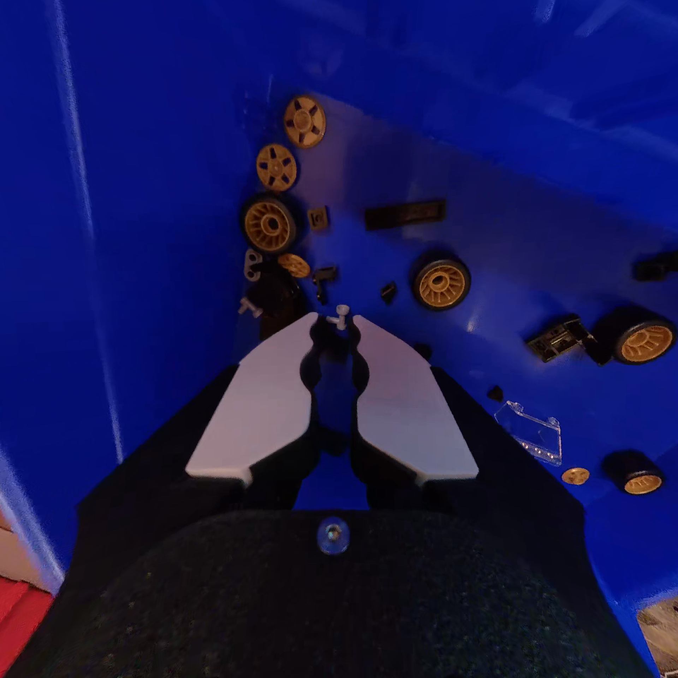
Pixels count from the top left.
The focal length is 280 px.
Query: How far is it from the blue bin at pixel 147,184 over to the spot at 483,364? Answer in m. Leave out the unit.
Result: 0.156
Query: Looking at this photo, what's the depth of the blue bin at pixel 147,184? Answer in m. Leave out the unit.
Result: 0.067
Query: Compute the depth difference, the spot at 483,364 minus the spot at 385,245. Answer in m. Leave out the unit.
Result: 0.025
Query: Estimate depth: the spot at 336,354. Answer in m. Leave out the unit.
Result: 0.155
